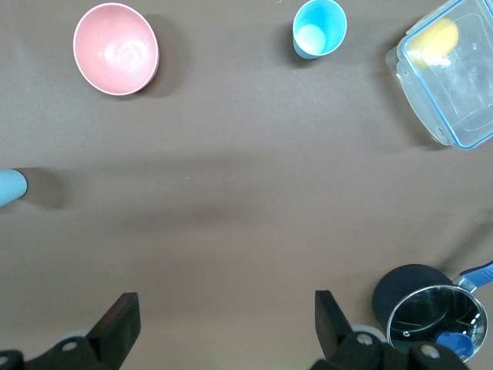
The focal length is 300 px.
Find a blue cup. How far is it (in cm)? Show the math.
Pixel: (12, 180)
Edge pixels: (13, 169), (13, 200)
Span in pixels = 200 - 169 = 31 px
True span ≈ 5.5 cm
Distance from the camera = focal length · true span / span in pixels = 300 · 5.5 / 31 = 53.2 cm
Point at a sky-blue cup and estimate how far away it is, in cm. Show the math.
Pixel: (320, 22)
Edge pixels: (293, 29), (346, 29)
Span in pixels = 346 - 293 = 53 px
True span ≈ 8.2 cm
Distance from the camera = focal length · true span / span in pixels = 300 · 8.2 / 53 = 46.4 cm
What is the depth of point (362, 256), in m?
0.58
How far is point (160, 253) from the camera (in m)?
0.60
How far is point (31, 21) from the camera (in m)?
0.51
